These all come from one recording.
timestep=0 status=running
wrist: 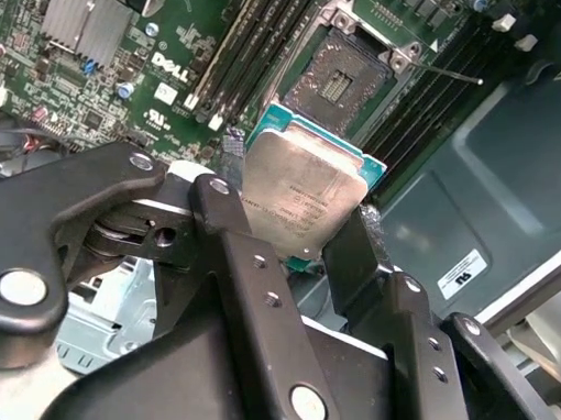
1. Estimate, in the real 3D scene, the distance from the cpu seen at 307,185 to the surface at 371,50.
182 millimeters
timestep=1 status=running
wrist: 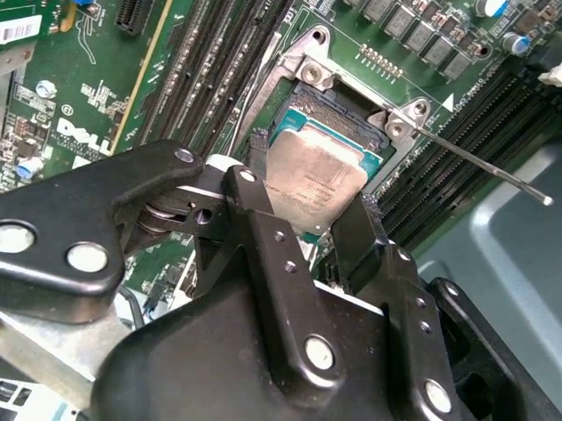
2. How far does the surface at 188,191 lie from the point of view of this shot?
99 millimeters
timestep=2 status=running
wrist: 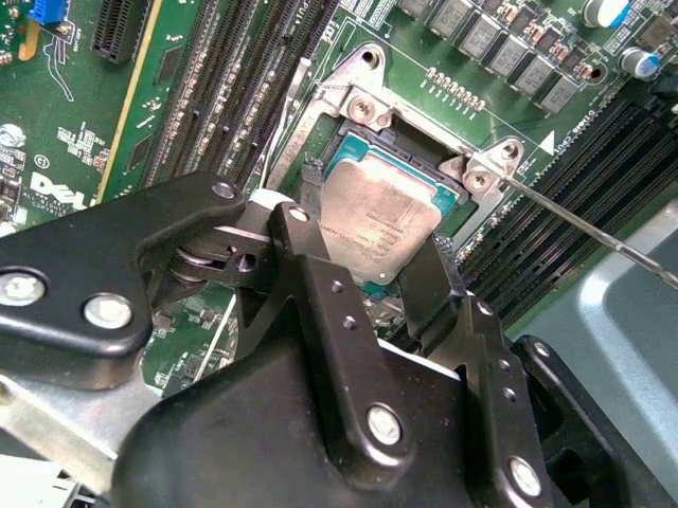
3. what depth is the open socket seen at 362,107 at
130 millimeters
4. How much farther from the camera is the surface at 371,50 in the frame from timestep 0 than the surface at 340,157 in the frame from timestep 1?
150 millimeters
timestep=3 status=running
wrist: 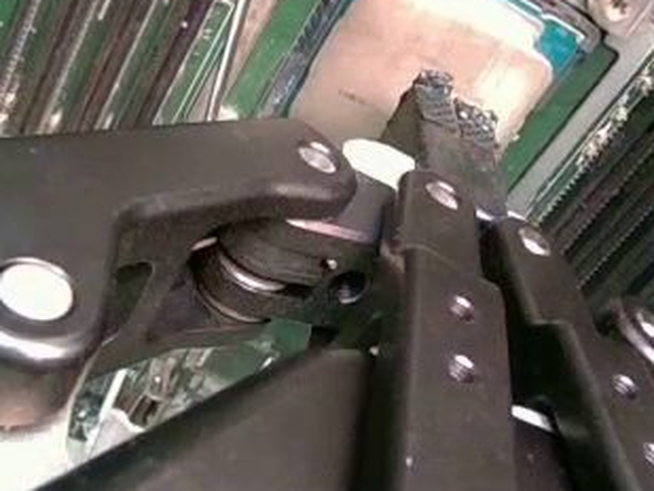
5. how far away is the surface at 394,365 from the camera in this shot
79 millimeters
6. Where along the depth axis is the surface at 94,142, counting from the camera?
92 millimeters
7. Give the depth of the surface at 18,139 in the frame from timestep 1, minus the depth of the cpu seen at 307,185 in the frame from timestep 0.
30 millimeters
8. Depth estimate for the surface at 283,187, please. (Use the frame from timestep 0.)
143 millimeters
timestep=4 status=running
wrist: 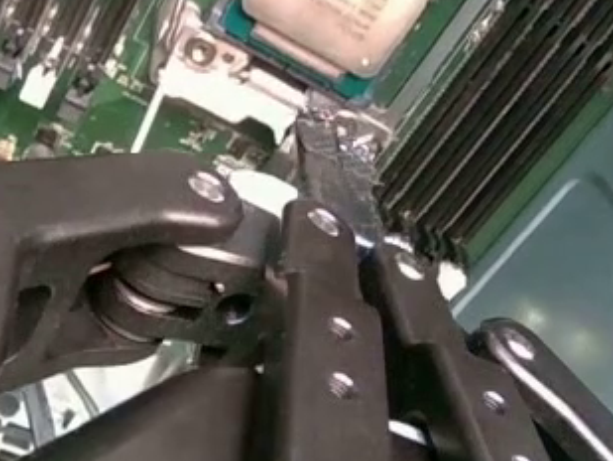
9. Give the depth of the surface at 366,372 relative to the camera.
88 millimeters
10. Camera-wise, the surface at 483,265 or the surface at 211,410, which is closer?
The surface at 211,410
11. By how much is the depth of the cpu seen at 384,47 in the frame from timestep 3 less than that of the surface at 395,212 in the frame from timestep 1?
29 millimeters
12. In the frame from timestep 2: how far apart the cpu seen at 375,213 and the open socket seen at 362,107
34 millimeters
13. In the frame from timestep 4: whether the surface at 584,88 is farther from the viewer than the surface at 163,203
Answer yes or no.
Yes
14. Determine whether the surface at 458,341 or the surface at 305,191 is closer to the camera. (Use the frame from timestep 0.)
The surface at 458,341
